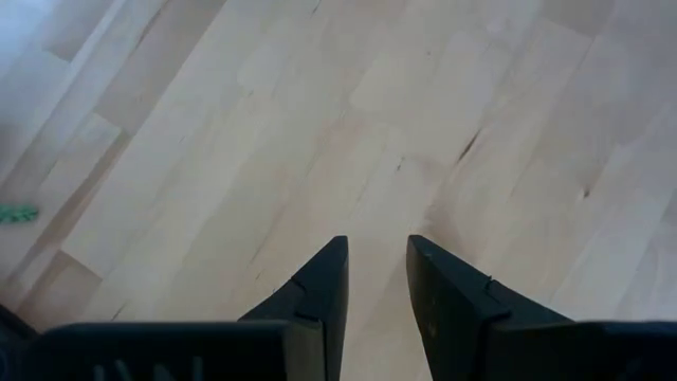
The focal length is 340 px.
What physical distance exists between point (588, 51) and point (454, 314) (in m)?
0.299

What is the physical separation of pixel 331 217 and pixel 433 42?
0.541 feet

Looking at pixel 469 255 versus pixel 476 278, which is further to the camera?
pixel 469 255

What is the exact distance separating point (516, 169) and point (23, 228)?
0.393 m

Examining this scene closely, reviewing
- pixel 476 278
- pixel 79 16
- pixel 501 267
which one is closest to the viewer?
pixel 476 278

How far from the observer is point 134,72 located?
0.291 meters

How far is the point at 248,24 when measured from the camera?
0.293m

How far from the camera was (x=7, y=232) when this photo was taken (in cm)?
27.5

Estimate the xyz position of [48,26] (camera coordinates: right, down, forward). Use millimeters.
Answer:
(-263, -149, 304)

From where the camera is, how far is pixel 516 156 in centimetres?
25.8

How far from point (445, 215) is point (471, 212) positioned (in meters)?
0.019

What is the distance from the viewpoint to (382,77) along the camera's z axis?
0.907 ft

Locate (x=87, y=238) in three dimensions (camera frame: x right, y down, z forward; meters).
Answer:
(-0.203, 0.036, 0.270)

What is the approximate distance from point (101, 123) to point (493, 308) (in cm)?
32.9

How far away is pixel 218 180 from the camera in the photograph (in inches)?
10.65

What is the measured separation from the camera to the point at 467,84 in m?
0.271

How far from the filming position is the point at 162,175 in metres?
0.274

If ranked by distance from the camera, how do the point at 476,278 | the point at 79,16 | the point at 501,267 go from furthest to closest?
the point at 79,16, the point at 501,267, the point at 476,278

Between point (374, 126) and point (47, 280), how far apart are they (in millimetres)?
286

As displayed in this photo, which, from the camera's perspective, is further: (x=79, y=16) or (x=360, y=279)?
(x=79, y=16)

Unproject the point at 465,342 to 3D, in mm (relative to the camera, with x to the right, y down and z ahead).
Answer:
(23, 27, 63)

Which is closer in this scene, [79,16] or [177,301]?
[177,301]

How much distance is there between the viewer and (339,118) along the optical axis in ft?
0.896
